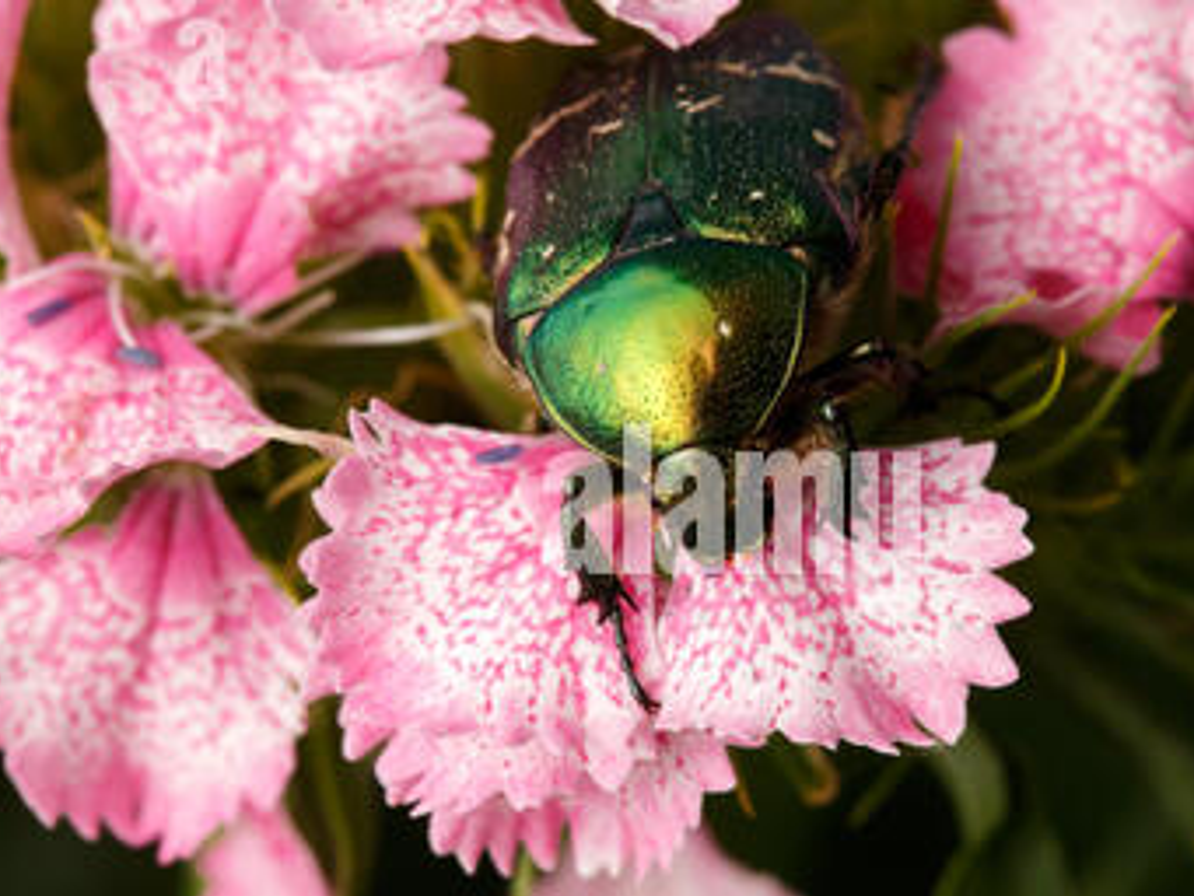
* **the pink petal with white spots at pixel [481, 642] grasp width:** 10 millimeters
